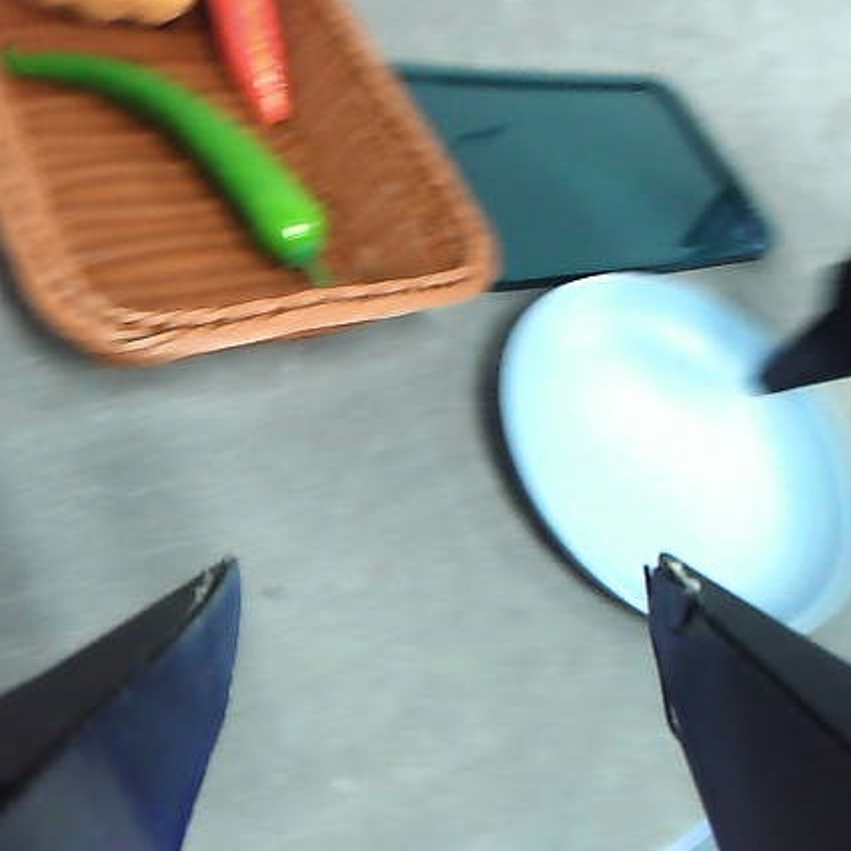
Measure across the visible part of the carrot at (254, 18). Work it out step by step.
Actual span ≈ 3.4 cm
Edges: (212, 27), (279, 14)
Span in pixels = √((279 − 212)² + (27 − 14)²) = 68 px
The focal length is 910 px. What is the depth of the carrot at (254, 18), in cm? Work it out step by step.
Depth = focal length × actual span / span in pixels = 910 × 3.4 / 68 = 45.5 cm
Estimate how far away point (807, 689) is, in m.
0.090
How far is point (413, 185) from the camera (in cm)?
42.4
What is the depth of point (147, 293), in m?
0.376
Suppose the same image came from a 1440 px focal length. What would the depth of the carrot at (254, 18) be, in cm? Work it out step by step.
Depth = focal length × actual span / span in pixels = 1440 × 3.4 / 68 = 72.0 cm
